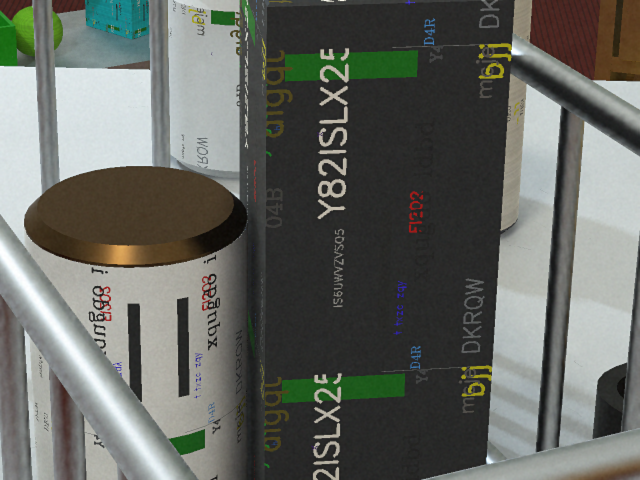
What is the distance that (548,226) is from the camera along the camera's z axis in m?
0.861

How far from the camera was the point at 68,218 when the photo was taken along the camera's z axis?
1.857 feet

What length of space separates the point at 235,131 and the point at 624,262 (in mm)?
187

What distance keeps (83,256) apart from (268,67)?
0.077 metres

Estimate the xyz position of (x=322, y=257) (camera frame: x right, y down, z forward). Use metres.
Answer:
(0.001, 0.005, 0.557)

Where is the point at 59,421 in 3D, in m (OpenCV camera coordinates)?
(-0.058, 0.040, 0.433)

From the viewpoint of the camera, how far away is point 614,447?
1.252 feet

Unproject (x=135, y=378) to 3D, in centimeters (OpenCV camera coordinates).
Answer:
(-5.3, 4.0, 56.4)

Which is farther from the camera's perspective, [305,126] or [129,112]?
[129,112]

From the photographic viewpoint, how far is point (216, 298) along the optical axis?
565mm

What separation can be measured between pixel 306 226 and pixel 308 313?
2.8 centimetres

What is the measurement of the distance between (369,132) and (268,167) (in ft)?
0.098

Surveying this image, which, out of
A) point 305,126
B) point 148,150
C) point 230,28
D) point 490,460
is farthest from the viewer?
point 148,150

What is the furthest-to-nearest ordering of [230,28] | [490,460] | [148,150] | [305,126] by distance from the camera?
[148,150], [230,28], [490,460], [305,126]

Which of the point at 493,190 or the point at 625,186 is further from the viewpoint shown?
the point at 625,186

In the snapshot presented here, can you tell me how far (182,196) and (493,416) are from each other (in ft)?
0.596

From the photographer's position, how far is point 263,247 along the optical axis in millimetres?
559

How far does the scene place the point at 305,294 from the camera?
0.561 m

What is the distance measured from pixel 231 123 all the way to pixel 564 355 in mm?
313

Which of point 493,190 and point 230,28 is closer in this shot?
point 493,190

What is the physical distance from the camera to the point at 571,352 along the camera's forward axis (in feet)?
2.475

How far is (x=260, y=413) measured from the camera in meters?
0.589

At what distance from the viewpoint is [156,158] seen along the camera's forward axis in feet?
2.566
